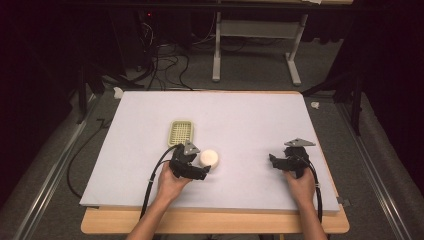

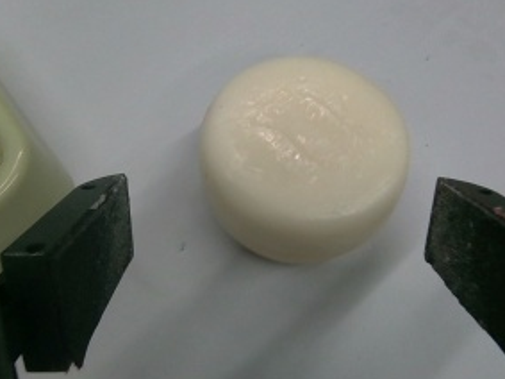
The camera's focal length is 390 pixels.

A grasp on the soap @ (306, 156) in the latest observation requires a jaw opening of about 0.060 metres.
